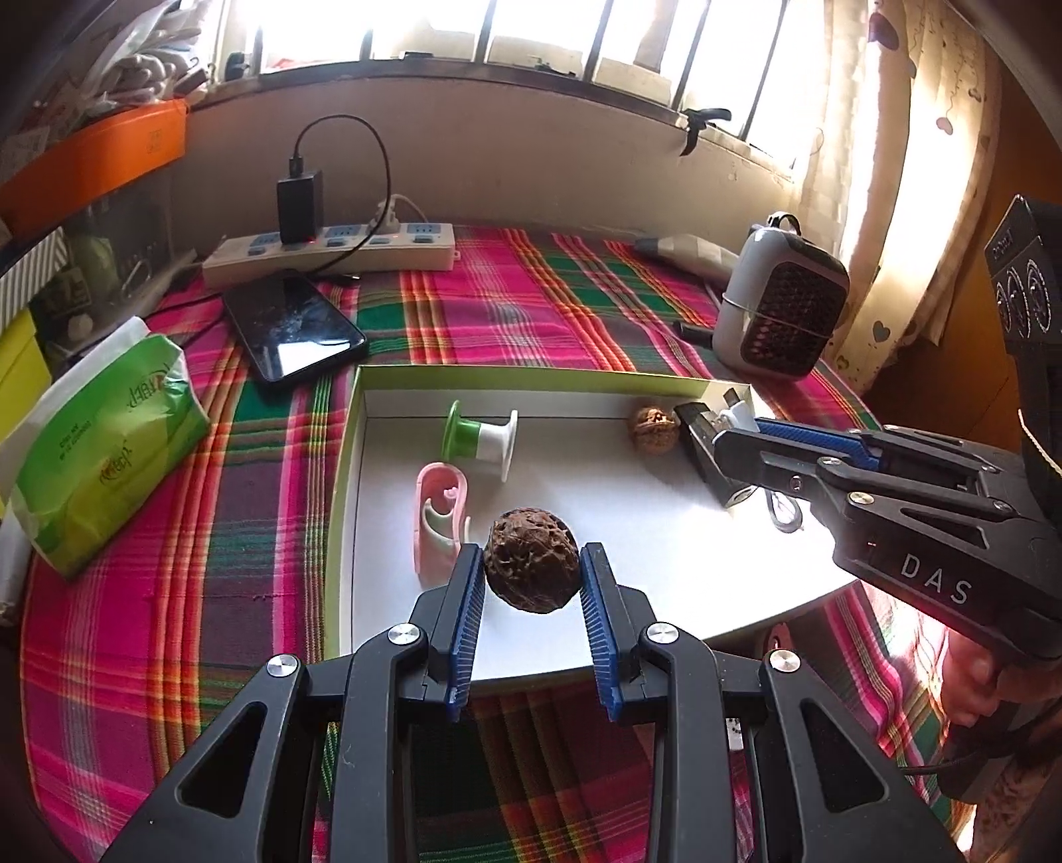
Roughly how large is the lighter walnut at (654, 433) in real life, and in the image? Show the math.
Actual size ≈ 2.7 cm
Edge pixels: (654, 406), (654, 455)
Apparent size = 455 - 406 = 49 px
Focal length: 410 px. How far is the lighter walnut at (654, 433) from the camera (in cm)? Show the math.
Depth = focal length · actual size / apparent size = 410 · 2.7 / 49 = 22.6 cm
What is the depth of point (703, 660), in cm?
6.7
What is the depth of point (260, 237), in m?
0.31
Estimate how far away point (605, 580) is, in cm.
9.7
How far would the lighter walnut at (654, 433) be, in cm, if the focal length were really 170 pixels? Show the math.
Depth = focal length · actual size / apparent size = 170 · 2.7 / 49 = 9.4 cm
